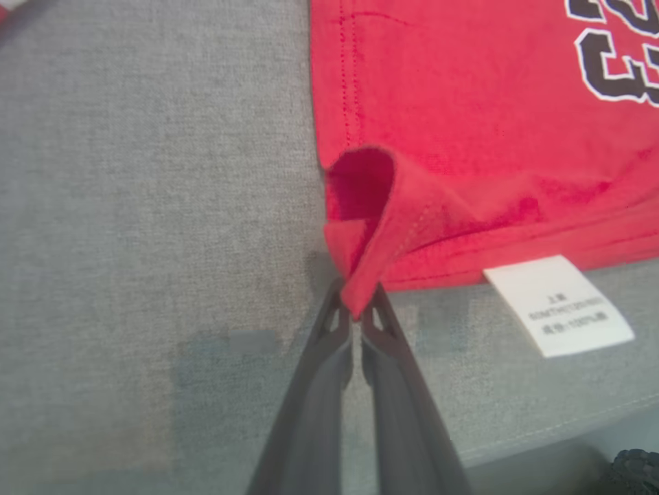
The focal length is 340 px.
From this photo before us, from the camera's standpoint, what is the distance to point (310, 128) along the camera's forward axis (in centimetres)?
13.7

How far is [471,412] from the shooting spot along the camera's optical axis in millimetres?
149

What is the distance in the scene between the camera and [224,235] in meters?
0.129

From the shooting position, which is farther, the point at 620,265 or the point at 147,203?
the point at 620,265

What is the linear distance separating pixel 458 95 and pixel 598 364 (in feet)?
0.501

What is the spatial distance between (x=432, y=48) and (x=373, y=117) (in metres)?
0.046

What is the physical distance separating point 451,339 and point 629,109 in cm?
15.4

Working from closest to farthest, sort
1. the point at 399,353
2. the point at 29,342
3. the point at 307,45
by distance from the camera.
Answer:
the point at 399,353 < the point at 29,342 < the point at 307,45

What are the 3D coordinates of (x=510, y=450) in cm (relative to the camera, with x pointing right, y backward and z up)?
(8.7, -15.7, -9.8)

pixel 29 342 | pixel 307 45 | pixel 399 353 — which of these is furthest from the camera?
pixel 307 45

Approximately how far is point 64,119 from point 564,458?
27.0cm

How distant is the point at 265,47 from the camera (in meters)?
0.138

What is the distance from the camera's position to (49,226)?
0.122 m

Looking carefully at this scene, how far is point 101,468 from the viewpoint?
0.123m

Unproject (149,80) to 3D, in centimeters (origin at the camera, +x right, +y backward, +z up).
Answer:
(-6.7, -13.0, 6.2)

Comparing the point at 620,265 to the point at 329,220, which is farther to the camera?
the point at 620,265

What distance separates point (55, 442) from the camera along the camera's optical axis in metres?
0.120

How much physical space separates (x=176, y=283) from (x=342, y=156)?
0.247 ft

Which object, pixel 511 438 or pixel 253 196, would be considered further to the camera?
pixel 511 438

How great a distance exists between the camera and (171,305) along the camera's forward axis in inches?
4.94

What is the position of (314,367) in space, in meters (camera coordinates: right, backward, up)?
(-0.003, -0.071, -0.025)

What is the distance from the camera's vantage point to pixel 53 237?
4.79 inches

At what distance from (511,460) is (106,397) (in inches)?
6.94
